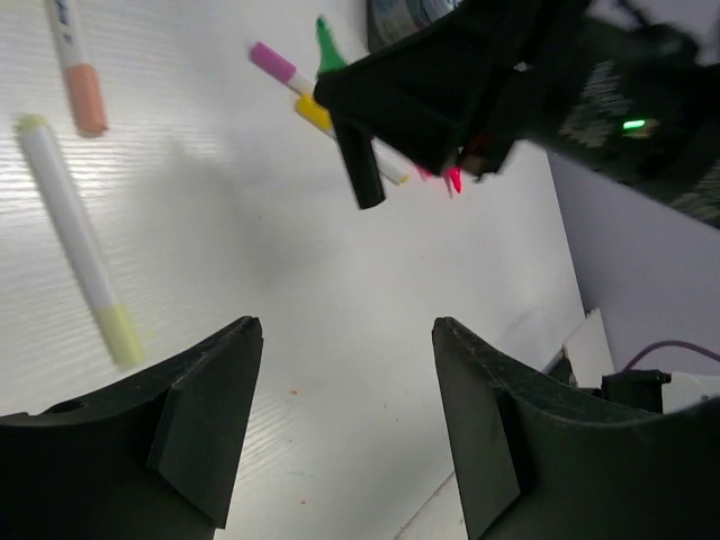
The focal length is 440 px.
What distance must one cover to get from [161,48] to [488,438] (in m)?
0.272

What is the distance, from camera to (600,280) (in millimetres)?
747

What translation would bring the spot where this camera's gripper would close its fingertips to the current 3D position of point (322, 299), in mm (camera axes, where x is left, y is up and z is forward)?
(23, -1, 166)

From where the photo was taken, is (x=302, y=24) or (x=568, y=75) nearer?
(x=568, y=75)

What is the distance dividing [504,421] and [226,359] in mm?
71

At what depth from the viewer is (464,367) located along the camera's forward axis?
106 millimetres

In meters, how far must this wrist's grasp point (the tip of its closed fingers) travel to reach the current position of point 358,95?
0.115

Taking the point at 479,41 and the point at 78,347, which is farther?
the point at 78,347

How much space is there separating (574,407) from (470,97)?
14.1 cm

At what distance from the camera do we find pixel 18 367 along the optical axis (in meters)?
0.185

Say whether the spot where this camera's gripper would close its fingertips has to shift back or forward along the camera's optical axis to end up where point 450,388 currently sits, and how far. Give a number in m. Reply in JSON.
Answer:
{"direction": "back", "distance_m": 0.026}

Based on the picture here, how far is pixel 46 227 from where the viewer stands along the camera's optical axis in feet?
0.653

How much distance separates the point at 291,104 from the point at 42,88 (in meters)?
0.156

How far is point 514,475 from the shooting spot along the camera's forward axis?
71 mm

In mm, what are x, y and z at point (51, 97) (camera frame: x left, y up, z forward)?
(149, 85, 207)

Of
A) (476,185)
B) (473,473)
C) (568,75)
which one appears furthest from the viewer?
(476,185)

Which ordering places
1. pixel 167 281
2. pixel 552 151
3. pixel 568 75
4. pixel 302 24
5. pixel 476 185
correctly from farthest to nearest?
1. pixel 476 185
2. pixel 302 24
3. pixel 167 281
4. pixel 552 151
5. pixel 568 75

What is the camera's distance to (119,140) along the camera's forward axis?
0.748 feet

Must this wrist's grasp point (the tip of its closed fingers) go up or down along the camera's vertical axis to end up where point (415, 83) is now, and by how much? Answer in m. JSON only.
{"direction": "up", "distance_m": 0.099}

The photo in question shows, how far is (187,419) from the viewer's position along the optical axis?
90mm

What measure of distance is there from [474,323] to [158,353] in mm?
324

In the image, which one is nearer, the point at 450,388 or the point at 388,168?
the point at 450,388

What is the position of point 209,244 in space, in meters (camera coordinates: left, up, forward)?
(0.090, 0.019, 0.257)

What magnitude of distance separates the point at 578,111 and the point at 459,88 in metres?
0.048

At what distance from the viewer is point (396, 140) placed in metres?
0.201

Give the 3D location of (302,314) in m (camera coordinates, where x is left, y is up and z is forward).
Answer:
(0.042, -0.026, 0.300)

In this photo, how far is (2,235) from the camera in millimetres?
187
